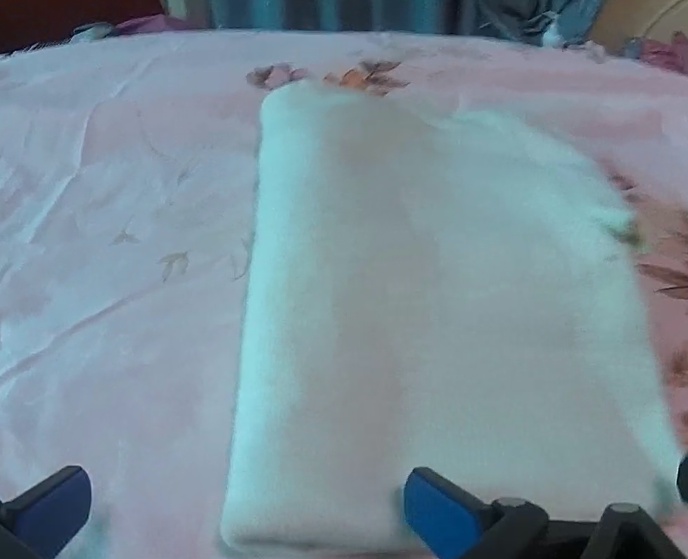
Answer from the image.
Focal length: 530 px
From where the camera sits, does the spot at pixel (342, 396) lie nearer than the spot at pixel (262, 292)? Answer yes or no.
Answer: yes
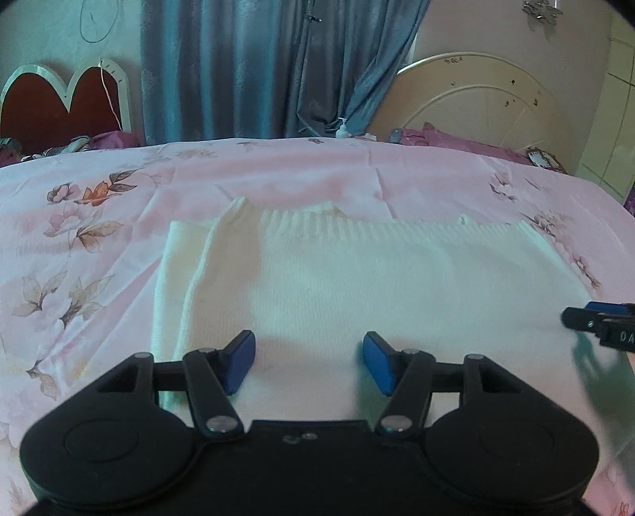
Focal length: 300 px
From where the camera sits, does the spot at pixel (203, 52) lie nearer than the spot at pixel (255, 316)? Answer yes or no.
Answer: no
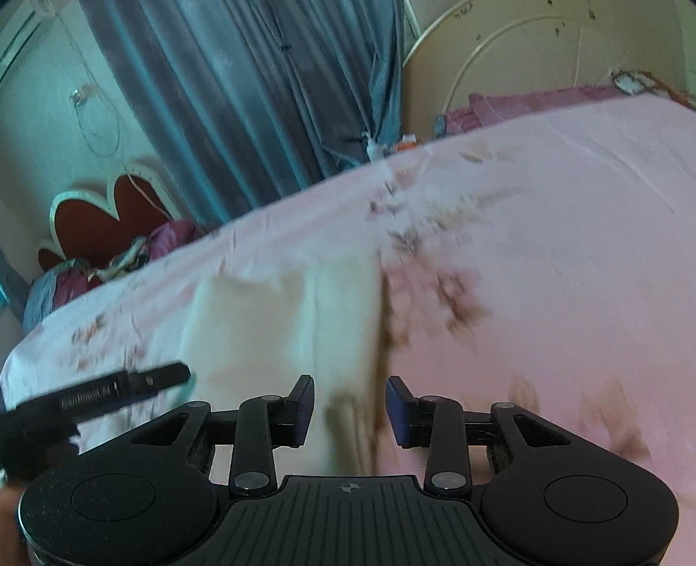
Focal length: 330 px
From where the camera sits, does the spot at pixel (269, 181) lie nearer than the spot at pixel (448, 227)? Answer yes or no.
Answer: no
